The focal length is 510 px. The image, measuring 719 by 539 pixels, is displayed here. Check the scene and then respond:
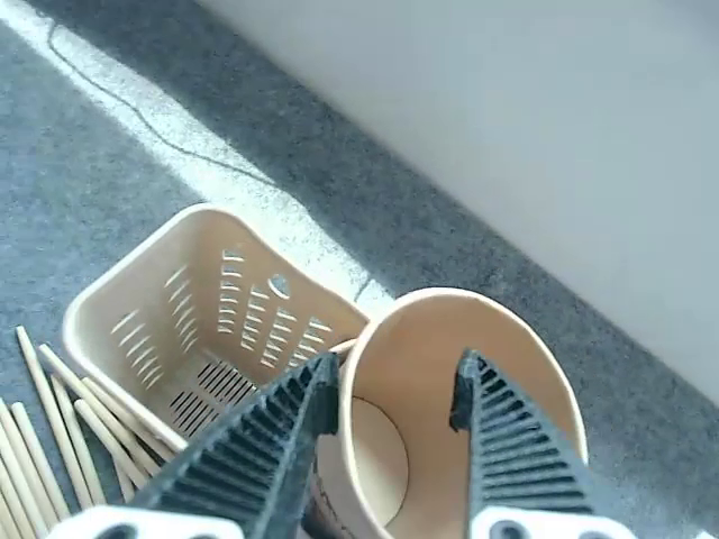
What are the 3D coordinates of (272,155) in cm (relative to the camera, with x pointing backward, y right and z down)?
(-40.2, -7.9, -9.1)

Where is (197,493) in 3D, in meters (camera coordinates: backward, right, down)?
(-0.082, -0.028, 0.036)

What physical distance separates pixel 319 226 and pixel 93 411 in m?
0.191

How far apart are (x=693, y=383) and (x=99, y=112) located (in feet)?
1.684

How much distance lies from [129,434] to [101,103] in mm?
244

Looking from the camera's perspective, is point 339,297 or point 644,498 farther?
point 644,498

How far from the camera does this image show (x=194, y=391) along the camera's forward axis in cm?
30.3

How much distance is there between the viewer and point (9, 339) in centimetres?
29.3

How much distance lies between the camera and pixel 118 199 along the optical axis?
0.349m

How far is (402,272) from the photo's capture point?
389 mm

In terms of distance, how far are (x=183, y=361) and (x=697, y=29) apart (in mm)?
331

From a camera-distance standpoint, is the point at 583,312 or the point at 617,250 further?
the point at 583,312

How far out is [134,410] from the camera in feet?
0.519

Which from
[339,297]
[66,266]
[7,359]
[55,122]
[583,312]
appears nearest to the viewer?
[339,297]

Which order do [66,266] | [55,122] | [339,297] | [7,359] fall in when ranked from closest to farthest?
[339,297] → [7,359] → [66,266] → [55,122]

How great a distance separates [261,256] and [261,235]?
0.44 inches

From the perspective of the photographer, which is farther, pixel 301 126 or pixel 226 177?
pixel 301 126

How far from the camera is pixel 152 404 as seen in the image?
0.292m

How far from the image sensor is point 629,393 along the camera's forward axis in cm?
40.1

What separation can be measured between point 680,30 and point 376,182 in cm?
22.7

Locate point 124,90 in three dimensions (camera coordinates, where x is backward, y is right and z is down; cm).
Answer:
(-38.9, -19.0, -13.7)

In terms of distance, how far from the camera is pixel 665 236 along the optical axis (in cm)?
34.7

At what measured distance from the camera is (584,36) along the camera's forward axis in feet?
0.964
